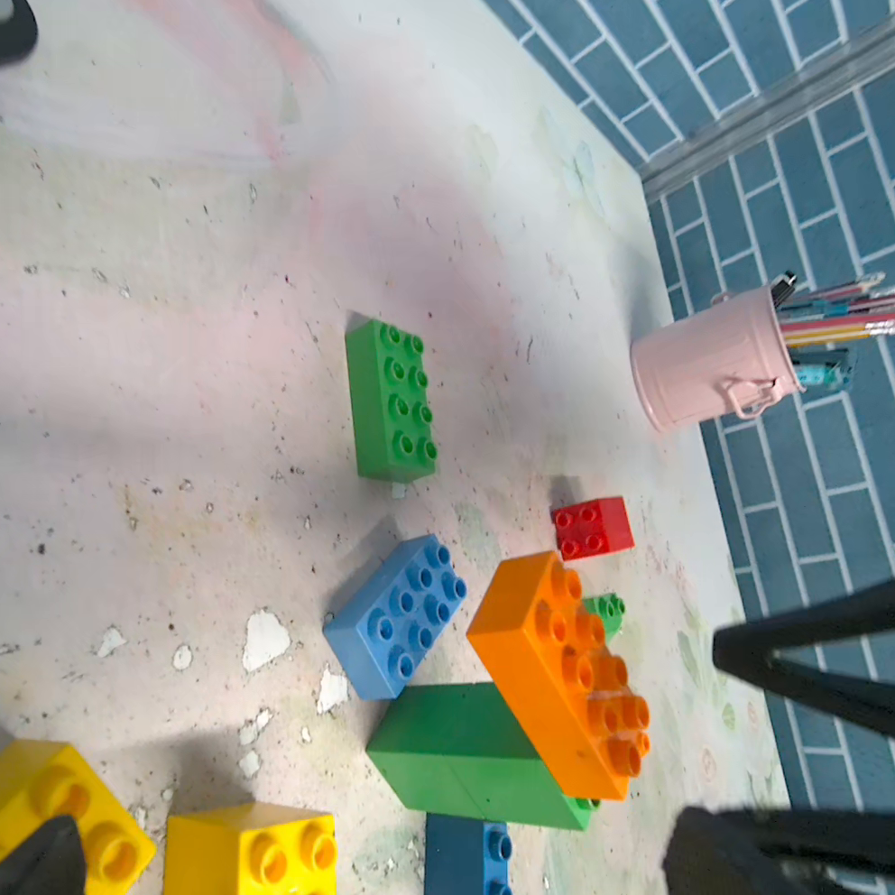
distance left right from fingers to the yellow brick at <248, 885>? In mm, please.
31 mm to the left
Estimate the left/right move needed to align the gripper with the tall dark green lego brick at <387, 355>. In mm, please.
5 mm to the right
Along the approach vector, what's the offset from the TCP to the tall dark green lego brick at <387, 355>? In mm, please.
around 201 mm
